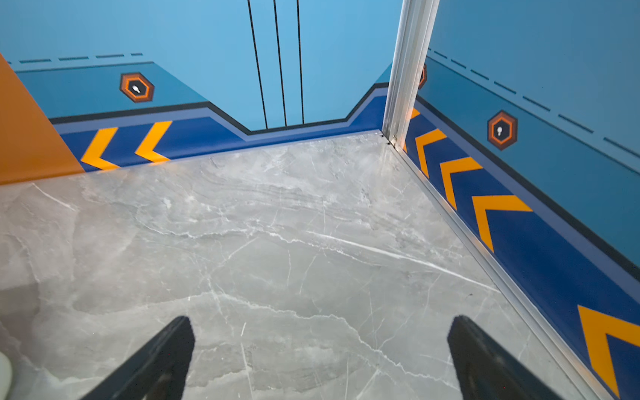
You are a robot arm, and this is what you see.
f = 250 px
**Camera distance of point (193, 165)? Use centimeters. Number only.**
43.9

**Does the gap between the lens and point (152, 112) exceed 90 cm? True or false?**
false

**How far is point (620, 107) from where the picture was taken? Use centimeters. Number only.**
20.8

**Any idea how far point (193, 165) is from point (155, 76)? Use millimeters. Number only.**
137

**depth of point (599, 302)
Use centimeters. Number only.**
25.4

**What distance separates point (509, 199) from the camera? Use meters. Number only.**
0.328

